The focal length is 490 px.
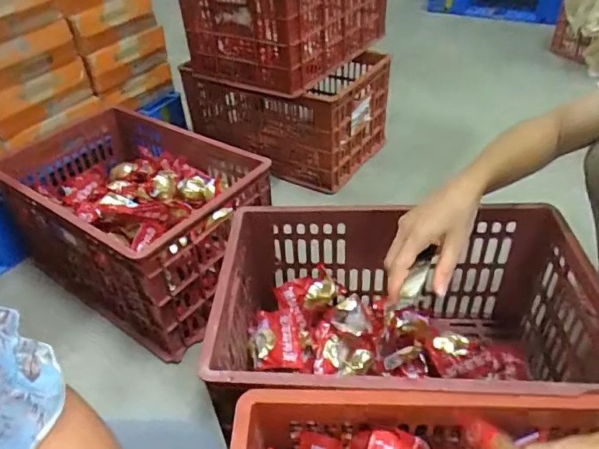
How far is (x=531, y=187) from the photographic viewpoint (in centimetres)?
118.6

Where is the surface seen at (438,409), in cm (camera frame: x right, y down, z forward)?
(13.6, 18.1, 48.0)

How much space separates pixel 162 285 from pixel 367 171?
70.1 centimetres

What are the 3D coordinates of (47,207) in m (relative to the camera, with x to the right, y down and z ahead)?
(-0.403, -0.027, 0.761)

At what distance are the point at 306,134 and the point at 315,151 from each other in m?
0.045

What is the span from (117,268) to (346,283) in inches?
14.42

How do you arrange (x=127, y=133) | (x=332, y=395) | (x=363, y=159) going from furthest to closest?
(x=363, y=159) > (x=127, y=133) > (x=332, y=395)

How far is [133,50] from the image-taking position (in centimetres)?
118.2

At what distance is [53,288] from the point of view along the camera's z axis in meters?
0.923

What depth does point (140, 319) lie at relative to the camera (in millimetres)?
800

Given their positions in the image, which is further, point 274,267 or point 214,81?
point 214,81

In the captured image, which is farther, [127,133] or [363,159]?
[363,159]

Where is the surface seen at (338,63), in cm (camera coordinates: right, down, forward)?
(9.1, -38.2, 115.5)

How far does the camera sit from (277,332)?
0.747 m

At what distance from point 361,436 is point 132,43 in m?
1.071

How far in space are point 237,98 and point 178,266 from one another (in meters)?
0.594

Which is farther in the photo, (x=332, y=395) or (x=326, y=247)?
(x=326, y=247)

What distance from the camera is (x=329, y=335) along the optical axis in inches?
28.57

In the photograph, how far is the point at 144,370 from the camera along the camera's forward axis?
2.592 feet

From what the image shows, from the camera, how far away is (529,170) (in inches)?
25.32

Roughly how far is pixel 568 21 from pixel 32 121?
5.549 ft

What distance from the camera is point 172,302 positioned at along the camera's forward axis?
75.6 cm

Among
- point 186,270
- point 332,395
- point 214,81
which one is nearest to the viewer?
point 332,395
